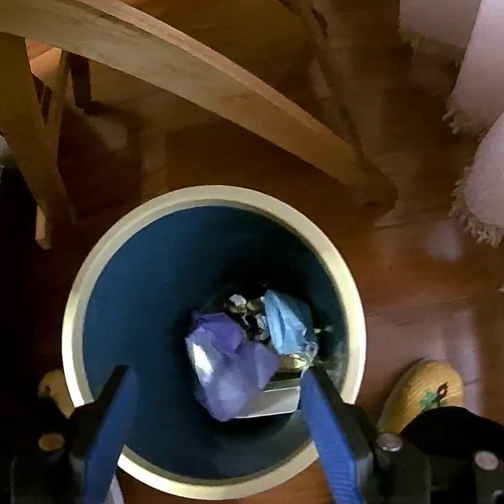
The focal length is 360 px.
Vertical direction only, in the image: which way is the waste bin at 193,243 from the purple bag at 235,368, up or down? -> up
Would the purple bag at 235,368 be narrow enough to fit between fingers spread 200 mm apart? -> yes
